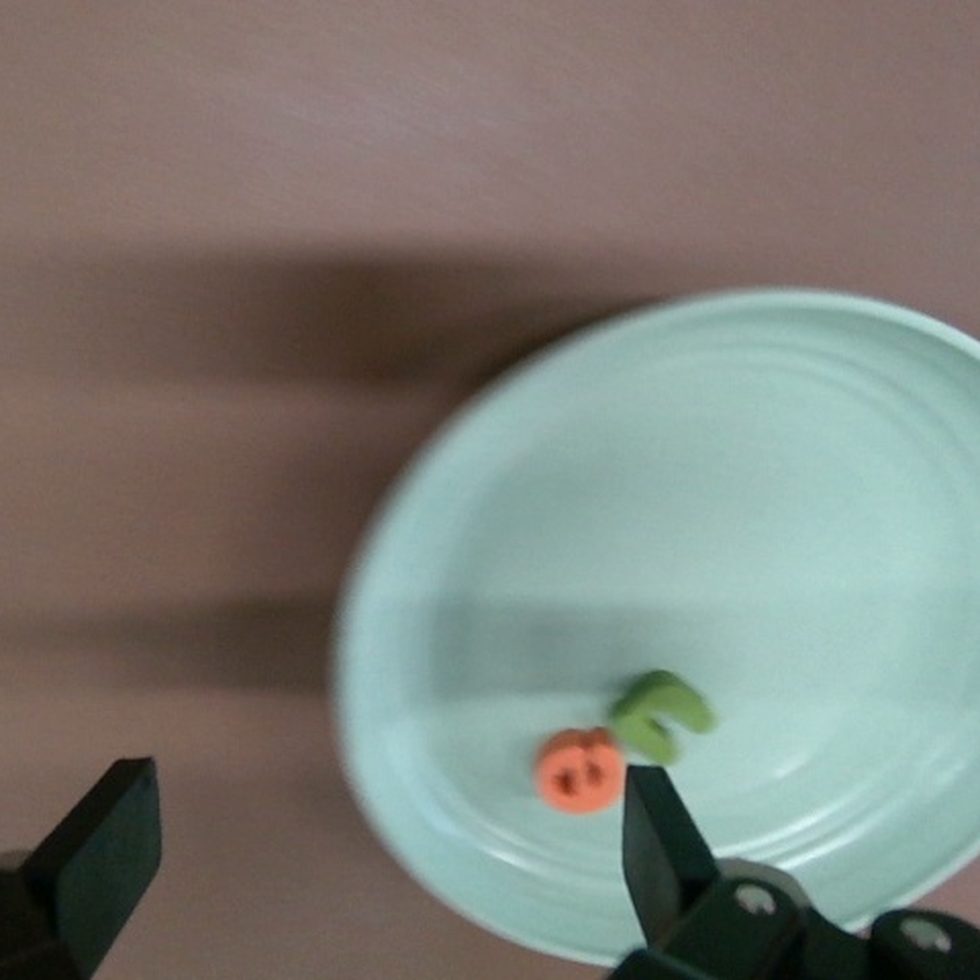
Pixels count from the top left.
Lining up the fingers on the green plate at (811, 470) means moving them 106 millimeters to the right and 60 millimeters up.
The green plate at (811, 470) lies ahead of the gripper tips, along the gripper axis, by 48 millimeters.
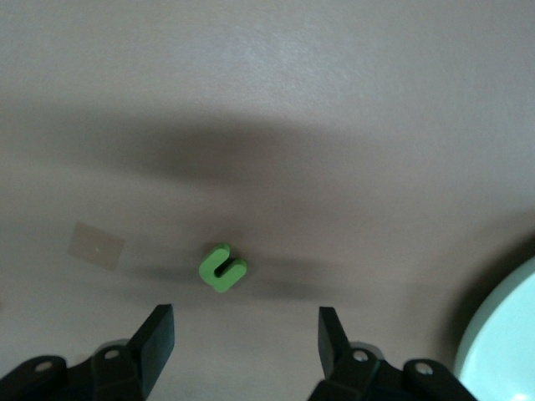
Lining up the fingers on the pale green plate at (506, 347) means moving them 172 millimeters to the right and 45 millimeters down.
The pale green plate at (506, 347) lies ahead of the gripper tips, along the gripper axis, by 48 millimeters.
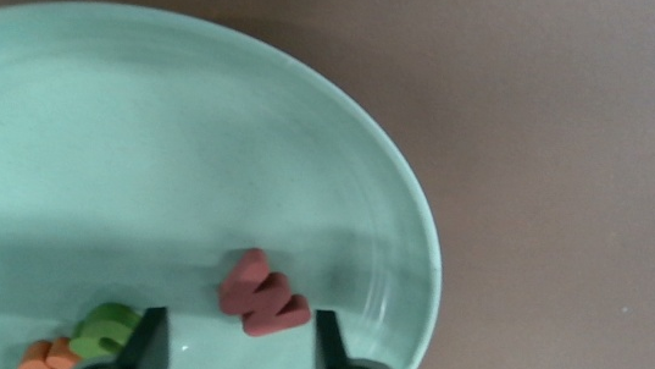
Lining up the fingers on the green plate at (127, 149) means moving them 35 millimeters to the left and 66 millimeters up.
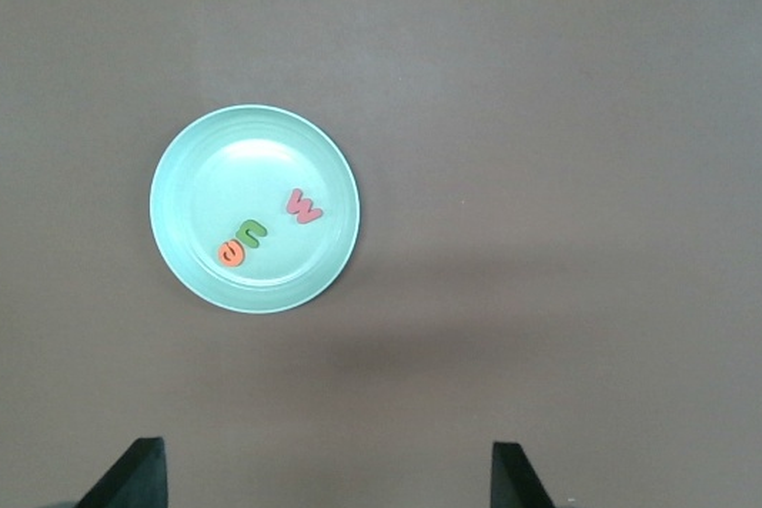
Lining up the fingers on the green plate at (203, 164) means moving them 148 millimeters to the left and 100 millimeters up.
